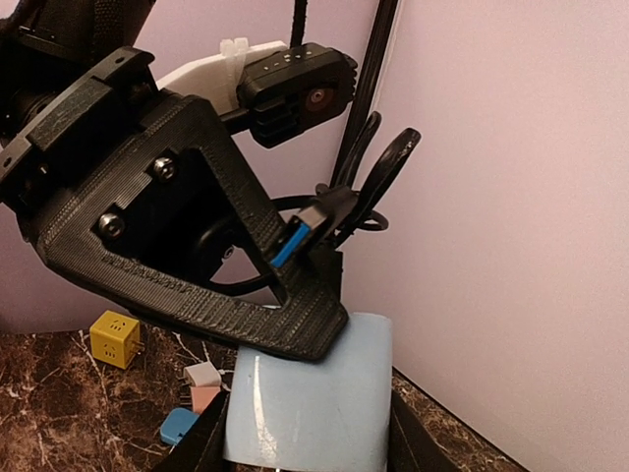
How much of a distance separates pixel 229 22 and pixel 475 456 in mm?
814

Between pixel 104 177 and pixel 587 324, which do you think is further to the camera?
pixel 587 324

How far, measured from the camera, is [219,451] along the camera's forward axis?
7.1cm

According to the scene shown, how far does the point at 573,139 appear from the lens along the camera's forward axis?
38.9cm

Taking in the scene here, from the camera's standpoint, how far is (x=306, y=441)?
2.80 inches

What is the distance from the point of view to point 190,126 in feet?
0.29

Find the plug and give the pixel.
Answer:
(292,239)

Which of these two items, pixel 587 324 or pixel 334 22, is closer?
pixel 587 324

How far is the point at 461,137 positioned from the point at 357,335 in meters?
0.57

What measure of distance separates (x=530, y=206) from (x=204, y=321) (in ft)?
1.77

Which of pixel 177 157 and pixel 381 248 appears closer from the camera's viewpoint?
pixel 177 157

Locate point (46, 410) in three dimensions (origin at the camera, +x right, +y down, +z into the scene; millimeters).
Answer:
(-331, 222, 303)

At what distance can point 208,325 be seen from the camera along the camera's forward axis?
7.6 cm

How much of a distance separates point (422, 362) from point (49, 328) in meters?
0.69

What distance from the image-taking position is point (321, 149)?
71.7 centimetres

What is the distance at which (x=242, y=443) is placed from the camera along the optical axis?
0.231 feet

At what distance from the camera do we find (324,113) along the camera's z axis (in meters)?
0.15

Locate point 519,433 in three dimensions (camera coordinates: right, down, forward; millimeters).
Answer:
(367, 335, 429)
